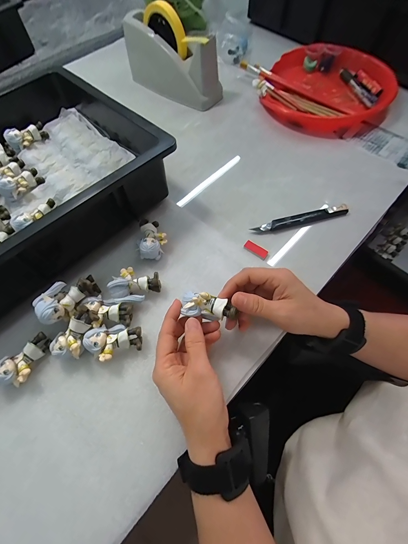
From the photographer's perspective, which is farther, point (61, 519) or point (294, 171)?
point (294, 171)

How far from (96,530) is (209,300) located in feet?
0.763

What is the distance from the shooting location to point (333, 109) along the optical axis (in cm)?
47.6

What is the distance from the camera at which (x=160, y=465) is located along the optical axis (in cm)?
22.8

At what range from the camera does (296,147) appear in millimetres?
440

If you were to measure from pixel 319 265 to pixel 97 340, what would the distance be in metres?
0.303

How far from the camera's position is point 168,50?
18.50 inches

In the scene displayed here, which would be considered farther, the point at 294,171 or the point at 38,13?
the point at 38,13

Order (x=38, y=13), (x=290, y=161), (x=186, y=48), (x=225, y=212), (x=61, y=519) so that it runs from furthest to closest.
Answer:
(x=38, y=13) → (x=186, y=48) → (x=290, y=161) → (x=225, y=212) → (x=61, y=519)

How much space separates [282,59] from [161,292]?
1.897 ft

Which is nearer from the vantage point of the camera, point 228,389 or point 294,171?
point 228,389

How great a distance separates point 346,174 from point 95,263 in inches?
16.62

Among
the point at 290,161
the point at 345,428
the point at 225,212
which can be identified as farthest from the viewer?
the point at 290,161

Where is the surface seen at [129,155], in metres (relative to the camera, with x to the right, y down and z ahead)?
(-0.119, -0.184, 0.392)

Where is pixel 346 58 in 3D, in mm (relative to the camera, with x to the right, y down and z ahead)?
(296, -440, 519)

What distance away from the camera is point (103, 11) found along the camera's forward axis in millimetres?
745

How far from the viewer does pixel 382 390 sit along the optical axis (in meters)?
0.275

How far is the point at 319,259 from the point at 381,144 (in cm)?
27.2

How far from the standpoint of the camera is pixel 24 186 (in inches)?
14.01

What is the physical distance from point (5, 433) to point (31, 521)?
85mm

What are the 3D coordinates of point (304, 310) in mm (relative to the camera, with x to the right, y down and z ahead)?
(101, 40, 245)

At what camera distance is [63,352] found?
261mm

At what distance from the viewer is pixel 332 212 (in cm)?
36.6
